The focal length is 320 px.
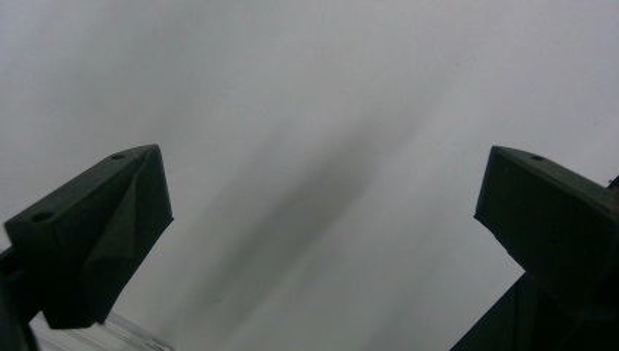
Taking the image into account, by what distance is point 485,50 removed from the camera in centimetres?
13.8

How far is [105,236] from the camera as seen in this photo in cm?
6.4

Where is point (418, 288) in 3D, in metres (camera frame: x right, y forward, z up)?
(0.055, 0.158, -0.057)

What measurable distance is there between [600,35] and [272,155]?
15.7 cm

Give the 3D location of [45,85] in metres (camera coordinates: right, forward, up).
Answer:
(-0.103, 0.123, 0.035)

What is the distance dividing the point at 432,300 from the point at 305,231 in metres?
0.076

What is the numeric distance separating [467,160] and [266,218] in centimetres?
9.7

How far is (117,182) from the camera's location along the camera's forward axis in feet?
0.222

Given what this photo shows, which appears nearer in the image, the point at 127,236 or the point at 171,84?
the point at 127,236

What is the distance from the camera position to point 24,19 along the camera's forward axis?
0.118 metres

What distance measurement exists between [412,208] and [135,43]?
0.452ft

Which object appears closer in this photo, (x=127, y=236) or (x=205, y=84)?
(x=127, y=236)

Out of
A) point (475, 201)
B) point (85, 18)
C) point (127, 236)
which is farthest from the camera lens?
point (475, 201)

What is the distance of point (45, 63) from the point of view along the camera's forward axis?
122 mm

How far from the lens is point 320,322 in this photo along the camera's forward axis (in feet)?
0.512

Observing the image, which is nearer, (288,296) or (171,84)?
(171,84)

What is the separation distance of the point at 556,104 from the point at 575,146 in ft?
0.078

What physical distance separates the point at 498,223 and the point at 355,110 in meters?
0.073

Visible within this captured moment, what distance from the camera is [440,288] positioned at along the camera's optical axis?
0.521 feet

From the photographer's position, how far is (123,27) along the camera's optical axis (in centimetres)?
12.2

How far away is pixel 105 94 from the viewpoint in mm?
126

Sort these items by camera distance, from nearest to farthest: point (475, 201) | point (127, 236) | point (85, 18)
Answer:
point (127, 236), point (85, 18), point (475, 201)

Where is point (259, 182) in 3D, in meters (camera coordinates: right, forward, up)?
(-0.022, 0.140, -0.003)
